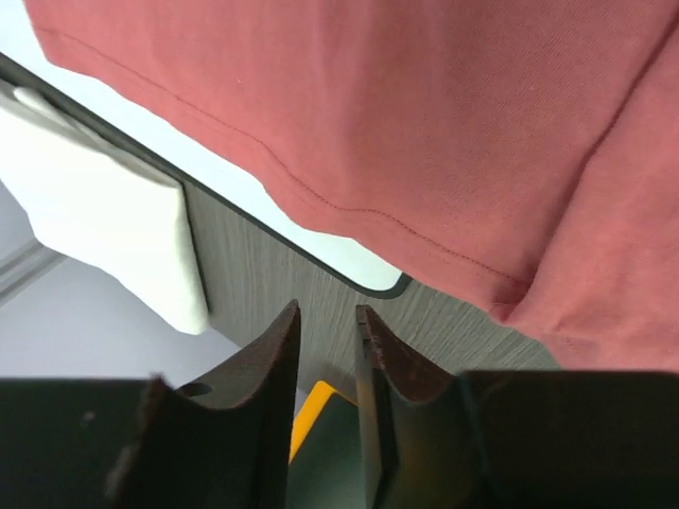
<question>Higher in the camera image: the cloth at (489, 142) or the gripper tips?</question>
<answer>the cloth at (489, 142)</answer>
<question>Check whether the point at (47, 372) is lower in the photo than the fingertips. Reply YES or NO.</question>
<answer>YES</answer>
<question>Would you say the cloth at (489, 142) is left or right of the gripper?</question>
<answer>right</answer>
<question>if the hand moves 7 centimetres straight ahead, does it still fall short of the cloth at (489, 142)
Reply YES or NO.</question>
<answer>NO</answer>
